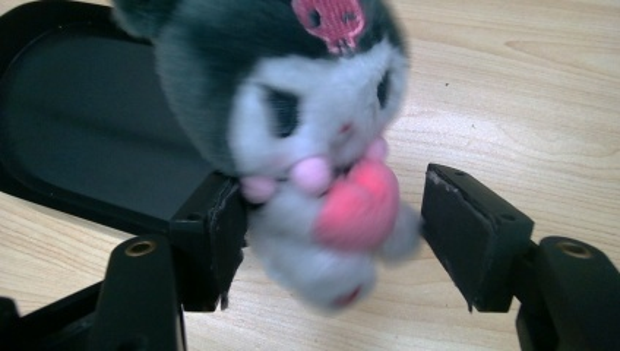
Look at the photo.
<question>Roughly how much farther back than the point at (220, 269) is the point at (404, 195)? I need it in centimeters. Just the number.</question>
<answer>14.6</answer>
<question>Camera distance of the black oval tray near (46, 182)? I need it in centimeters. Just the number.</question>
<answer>25.6</answer>
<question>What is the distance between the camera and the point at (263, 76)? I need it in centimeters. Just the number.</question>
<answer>7.8</answer>
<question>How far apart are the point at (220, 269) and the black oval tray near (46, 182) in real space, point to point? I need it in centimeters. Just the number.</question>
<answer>26.3</answer>
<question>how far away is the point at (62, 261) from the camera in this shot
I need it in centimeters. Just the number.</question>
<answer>24.7</answer>
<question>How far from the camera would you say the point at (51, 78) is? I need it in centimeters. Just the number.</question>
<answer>26.8</answer>
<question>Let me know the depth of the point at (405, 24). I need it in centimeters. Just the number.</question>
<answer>23.9</answer>
